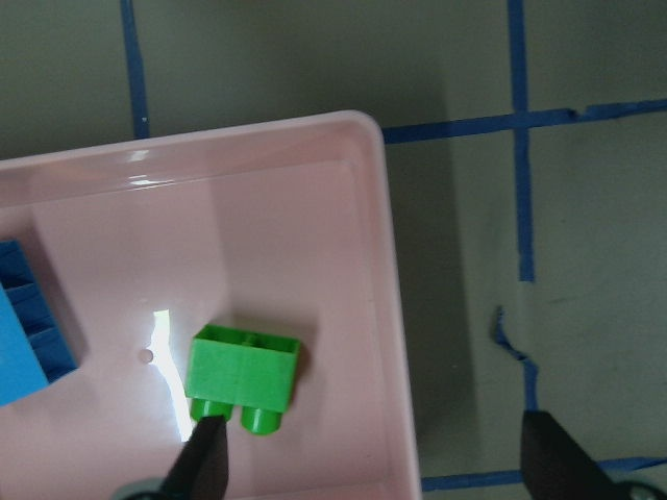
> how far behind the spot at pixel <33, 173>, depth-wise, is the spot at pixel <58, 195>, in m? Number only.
0.068
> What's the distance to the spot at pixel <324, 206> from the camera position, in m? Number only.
0.313
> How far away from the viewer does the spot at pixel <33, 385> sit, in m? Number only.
0.292
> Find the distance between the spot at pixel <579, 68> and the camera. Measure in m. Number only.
0.304
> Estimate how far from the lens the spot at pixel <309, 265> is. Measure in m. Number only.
0.317
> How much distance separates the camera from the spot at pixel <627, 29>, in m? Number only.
0.301
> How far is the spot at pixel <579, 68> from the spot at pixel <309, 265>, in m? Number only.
0.212
